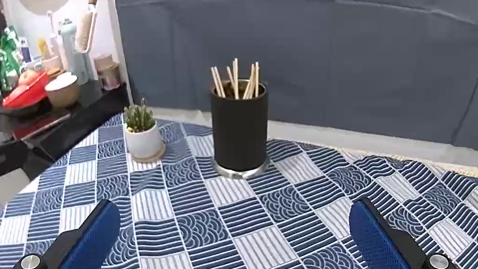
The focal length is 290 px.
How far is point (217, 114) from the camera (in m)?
0.498
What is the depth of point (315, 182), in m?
0.513
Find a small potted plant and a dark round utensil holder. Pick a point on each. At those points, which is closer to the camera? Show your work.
Small potted plant: pixel (144, 144), depth ≈ 56.8 cm
Dark round utensil holder: pixel (240, 121), depth ≈ 48.6 cm
Comparison: 48.6 < 56.8
Closer: dark round utensil holder
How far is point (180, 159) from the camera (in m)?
0.591
